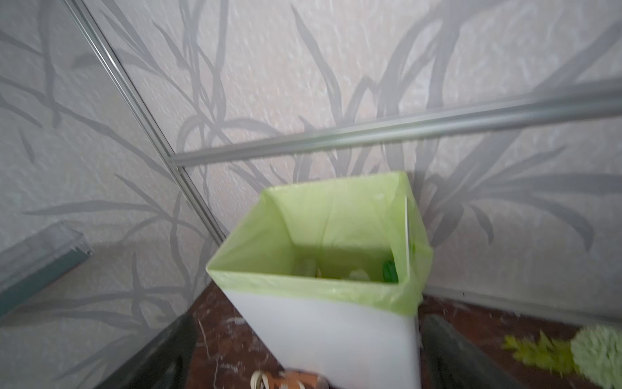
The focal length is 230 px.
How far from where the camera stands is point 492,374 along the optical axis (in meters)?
0.064

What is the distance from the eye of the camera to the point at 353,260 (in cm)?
52.2

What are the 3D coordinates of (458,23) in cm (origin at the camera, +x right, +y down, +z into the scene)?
(19.2, -20.9, 30.5)

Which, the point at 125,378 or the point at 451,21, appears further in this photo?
the point at 451,21

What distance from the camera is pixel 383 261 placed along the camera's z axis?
49.4 centimetres

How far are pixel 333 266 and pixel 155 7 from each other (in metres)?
0.660

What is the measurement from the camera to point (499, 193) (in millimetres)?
399

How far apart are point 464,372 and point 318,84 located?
16.96 inches

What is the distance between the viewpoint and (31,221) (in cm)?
51.0

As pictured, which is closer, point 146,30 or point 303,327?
point 303,327

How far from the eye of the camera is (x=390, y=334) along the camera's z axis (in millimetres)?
274

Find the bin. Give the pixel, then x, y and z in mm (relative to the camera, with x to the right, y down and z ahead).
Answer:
(324, 327), at (18, 170, 316)

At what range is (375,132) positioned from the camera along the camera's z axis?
404 millimetres

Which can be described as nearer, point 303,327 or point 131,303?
point 303,327

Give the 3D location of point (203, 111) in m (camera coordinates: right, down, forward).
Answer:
(-0.280, -0.202, 0.591)

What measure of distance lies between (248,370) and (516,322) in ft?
1.834

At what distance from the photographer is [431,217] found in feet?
1.573

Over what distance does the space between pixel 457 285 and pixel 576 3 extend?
474 millimetres
